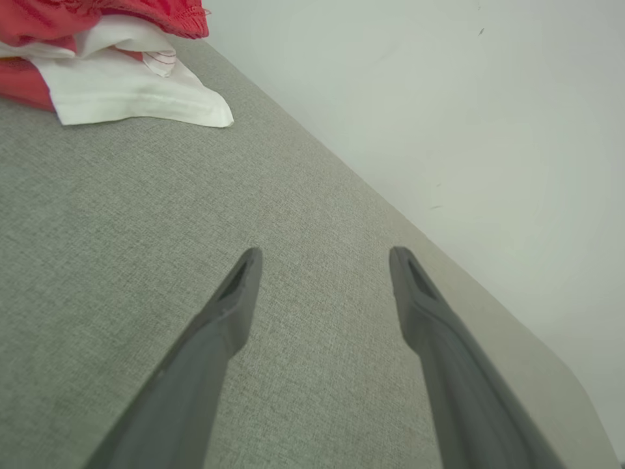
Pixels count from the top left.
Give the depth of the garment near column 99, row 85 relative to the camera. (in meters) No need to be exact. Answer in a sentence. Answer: The garment near column 99, row 85 appears at a camera distance of 0.20m.
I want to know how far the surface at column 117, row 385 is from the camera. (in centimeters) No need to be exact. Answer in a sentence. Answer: The estimated depth of the surface at column 117, row 385 from the camera is 14cm.
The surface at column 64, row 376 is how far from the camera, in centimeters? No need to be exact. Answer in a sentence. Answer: From the viewpoint of this photo, the surface at column 64, row 376 is 13cm away.
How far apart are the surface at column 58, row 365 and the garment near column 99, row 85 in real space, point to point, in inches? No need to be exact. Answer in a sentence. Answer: The estimated distance from the garment near column 99, row 85 to the surface at column 58, row 365 is 7in.
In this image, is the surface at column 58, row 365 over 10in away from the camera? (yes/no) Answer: no
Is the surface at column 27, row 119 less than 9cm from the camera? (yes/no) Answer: no
